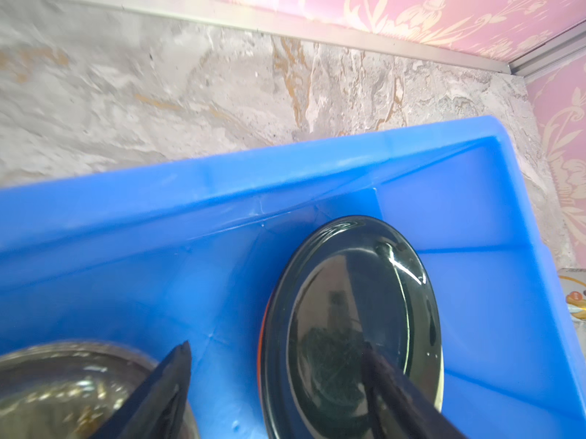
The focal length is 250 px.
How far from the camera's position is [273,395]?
0.126 m

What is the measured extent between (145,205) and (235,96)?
148 mm

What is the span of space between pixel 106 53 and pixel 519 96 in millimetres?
565

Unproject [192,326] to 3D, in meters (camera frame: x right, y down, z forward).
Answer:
(-0.059, 0.058, 0.140)

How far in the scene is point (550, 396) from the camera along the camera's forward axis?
164 millimetres

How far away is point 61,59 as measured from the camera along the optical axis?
131 millimetres

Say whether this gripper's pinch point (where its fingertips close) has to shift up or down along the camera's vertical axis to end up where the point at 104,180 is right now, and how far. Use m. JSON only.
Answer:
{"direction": "up", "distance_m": 0.058}

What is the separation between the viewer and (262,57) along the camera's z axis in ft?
0.649

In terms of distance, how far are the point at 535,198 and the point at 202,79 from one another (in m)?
0.491

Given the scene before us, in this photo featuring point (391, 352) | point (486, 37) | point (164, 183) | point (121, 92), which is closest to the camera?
point (164, 183)

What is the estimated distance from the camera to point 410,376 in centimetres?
18.2

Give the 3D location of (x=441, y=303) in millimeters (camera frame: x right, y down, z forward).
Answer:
(120, 64, 212)

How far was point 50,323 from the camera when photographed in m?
0.111

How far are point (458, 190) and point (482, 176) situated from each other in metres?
0.016

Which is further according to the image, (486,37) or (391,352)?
(486,37)

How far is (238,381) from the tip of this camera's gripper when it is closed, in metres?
0.074

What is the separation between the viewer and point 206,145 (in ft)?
0.543

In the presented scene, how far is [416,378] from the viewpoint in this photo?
0.182 metres

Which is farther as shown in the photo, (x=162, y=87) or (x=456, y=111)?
(x=456, y=111)

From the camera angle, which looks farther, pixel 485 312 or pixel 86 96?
pixel 485 312

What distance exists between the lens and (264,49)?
20.0 cm

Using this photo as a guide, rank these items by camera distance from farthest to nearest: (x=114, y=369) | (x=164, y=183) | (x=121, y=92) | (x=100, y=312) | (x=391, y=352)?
(x=391, y=352) → (x=121, y=92) → (x=100, y=312) → (x=114, y=369) → (x=164, y=183)

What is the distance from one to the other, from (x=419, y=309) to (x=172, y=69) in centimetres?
23.8

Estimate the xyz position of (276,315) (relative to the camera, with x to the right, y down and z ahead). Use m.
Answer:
(-0.009, 0.047, 0.131)

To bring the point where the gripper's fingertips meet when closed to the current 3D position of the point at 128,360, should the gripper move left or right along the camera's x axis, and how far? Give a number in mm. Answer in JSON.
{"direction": "left", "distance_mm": 61}

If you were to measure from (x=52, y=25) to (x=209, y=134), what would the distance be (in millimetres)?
102

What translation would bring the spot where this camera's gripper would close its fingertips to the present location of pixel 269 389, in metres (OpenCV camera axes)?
(-0.005, 0.031, 0.031)
